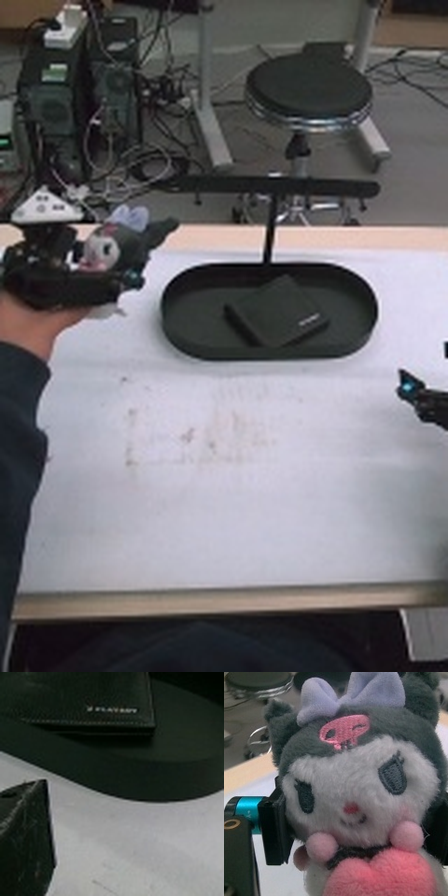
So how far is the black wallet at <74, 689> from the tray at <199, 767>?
Looks like 11.4 cm.
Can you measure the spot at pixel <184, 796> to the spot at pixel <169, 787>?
Around 1.2 cm.
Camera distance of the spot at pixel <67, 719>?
About 26.2 cm from the camera.
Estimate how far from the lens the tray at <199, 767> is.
21.1 cm, roughly.
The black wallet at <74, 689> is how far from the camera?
I'd say 28.4 cm.
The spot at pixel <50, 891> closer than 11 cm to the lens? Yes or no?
no
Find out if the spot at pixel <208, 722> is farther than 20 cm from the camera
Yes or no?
yes
